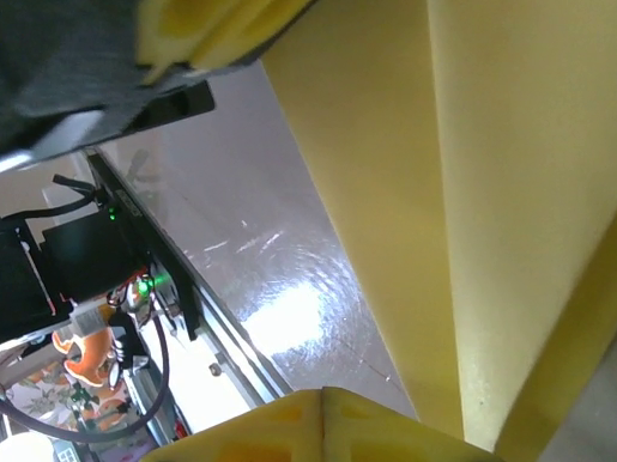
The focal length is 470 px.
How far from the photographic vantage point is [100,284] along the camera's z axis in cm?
35.1

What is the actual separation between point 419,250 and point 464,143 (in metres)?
0.03

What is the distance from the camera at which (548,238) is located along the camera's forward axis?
7.4 cm

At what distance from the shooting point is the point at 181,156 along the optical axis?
0.22m

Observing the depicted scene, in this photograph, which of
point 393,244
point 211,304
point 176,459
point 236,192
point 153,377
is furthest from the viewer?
point 153,377

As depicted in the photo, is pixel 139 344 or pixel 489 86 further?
pixel 139 344

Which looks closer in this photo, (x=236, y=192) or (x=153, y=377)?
(x=236, y=192)

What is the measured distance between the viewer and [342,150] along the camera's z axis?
112 mm

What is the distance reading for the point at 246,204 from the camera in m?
0.17

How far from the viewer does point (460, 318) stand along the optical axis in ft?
0.32

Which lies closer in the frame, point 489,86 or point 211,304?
point 489,86

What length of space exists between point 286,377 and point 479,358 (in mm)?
133

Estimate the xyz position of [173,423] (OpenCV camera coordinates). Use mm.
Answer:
(-212, 301, 729)

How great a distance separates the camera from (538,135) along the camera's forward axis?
69 mm

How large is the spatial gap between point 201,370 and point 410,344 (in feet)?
1.02

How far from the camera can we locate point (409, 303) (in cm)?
11.2

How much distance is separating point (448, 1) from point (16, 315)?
0.33m

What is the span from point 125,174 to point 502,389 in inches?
12.98

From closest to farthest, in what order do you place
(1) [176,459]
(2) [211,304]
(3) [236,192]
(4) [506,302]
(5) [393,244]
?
(1) [176,459] < (4) [506,302] < (5) [393,244] < (3) [236,192] < (2) [211,304]

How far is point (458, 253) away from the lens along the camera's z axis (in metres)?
0.09

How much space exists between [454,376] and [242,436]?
2.23 inches

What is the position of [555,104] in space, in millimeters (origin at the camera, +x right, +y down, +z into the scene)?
(34, -18, 65)

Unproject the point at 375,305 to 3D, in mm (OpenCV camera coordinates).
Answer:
(18, 20, 124)
